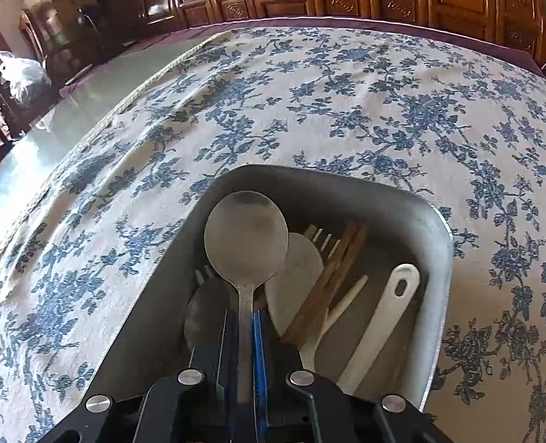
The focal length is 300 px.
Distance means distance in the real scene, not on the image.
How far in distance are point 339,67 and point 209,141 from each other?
0.206 metres

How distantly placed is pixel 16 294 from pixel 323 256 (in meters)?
0.279

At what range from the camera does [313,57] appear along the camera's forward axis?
1.239 feet

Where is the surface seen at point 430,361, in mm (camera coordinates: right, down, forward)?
(57, 47, 84)

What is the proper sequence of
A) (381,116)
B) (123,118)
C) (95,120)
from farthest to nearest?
(95,120) → (123,118) → (381,116)

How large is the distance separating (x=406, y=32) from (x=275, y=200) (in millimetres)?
943

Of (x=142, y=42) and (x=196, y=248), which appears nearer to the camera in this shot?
(x=196, y=248)

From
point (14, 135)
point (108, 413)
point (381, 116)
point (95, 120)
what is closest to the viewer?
point (108, 413)

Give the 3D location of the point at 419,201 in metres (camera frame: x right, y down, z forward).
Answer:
(0.068, -0.010, 0.124)

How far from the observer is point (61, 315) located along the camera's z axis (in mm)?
179

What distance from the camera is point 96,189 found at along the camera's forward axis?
0.260 meters

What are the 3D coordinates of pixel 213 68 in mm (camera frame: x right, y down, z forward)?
(-86, -242, 412)

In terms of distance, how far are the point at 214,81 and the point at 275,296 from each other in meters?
0.326

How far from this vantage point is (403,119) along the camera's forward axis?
253mm

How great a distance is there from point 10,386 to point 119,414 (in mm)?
208

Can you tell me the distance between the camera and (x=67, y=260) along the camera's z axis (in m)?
0.214

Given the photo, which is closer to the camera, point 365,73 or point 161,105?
point 365,73

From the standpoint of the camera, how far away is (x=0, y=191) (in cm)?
36.4

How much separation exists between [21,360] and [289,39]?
54.4cm

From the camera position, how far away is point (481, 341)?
125mm

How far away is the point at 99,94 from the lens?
1.620 feet

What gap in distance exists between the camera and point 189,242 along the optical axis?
0.466 feet

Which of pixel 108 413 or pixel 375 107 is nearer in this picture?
pixel 108 413
